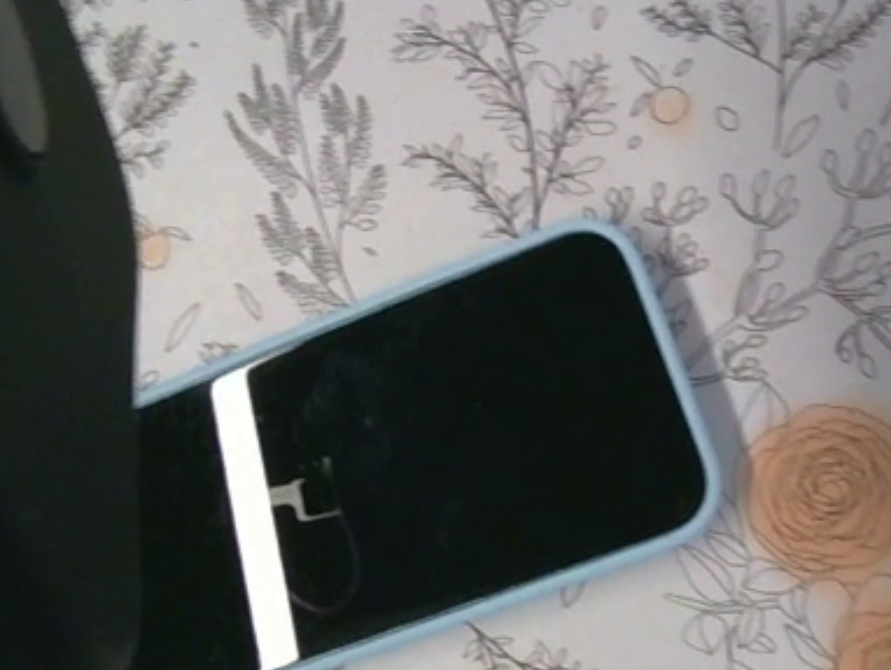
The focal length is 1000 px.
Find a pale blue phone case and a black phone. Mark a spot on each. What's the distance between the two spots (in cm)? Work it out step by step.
Pale blue phone case: pixel (372, 304), depth ≈ 22.9 cm
Black phone: pixel (435, 456), depth ≈ 22.5 cm
Offset across the image ≈ 3.7 cm
Depth offset = 22.9 - 22.5 = 0.4 cm
Total distance = sqrt(offset across the image^2 + depth offset^2) = sqrt(3.7^2 + 0.4^2) = 3.7 cm
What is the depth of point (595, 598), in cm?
22.8
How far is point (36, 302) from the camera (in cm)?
6.8
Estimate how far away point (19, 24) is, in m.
0.08
